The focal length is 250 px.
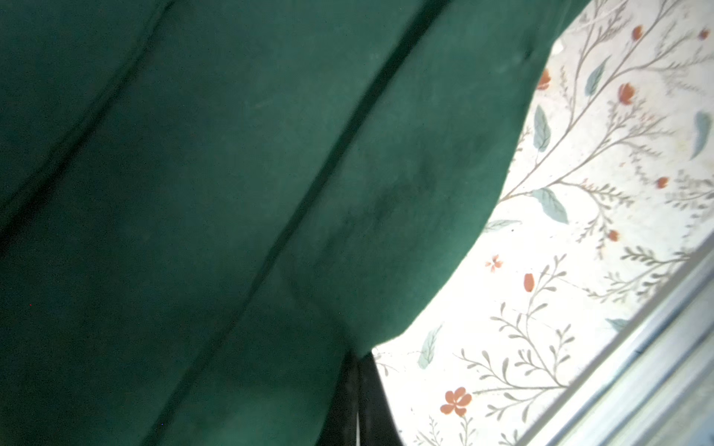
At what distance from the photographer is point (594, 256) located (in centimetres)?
15.5

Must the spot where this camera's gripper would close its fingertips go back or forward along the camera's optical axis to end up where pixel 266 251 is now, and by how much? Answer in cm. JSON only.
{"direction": "forward", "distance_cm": 3.1}

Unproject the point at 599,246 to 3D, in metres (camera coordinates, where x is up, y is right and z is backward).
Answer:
(-0.013, 0.150, -0.154)

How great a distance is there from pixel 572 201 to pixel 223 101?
0.649ft

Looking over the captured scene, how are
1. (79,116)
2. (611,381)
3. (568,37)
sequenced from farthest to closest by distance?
(611,381), (568,37), (79,116)

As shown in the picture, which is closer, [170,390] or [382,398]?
[382,398]

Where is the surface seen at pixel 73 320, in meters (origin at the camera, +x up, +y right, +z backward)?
(-0.042, -0.132, -0.116)

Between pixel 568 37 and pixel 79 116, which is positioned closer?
pixel 79 116

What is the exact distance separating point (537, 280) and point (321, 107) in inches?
6.08

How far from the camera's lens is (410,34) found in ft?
0.38

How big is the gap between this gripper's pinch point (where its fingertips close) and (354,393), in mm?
22

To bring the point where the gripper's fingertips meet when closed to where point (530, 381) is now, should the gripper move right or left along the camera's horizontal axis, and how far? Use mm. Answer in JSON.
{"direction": "right", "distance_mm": 109}

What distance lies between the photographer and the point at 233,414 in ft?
0.43

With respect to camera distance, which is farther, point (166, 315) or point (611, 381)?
point (611, 381)

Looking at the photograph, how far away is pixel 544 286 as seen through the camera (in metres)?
0.15

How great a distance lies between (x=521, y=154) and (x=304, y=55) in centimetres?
12.6

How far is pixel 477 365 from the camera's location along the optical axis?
15.0 cm

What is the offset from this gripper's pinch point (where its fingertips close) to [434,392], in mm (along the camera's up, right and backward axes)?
(-42, 47, -54)

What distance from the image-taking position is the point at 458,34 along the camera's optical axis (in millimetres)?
117

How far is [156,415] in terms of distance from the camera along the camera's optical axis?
0.414 ft

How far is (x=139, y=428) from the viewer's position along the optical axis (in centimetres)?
12.6

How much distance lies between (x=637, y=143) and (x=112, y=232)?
0.952ft

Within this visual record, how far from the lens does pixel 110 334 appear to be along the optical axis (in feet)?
0.39

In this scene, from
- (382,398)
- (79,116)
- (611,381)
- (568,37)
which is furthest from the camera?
(611,381)

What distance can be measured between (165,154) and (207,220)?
0.109ft

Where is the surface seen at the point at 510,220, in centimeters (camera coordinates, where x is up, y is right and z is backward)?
(0.1, 8.9, -14.5)

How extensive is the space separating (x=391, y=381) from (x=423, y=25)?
17.4 centimetres
